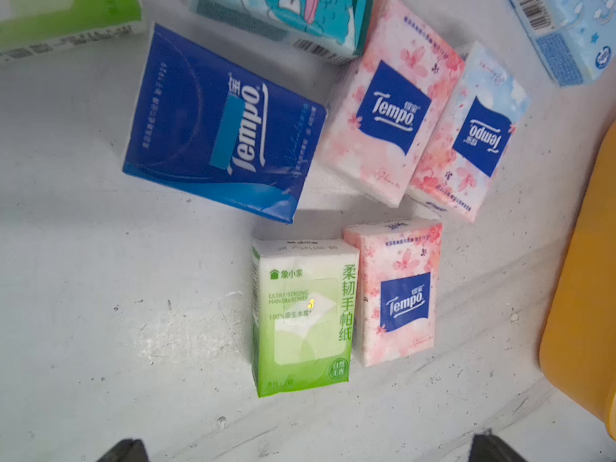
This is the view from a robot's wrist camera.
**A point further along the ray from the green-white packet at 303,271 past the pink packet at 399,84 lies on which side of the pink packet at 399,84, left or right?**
right

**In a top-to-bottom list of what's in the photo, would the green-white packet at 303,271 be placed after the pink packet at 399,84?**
yes

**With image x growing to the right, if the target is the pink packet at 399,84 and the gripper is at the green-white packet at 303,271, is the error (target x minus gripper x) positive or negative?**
positive

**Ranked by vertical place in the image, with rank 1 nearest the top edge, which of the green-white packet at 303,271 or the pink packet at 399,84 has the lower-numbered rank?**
the pink packet

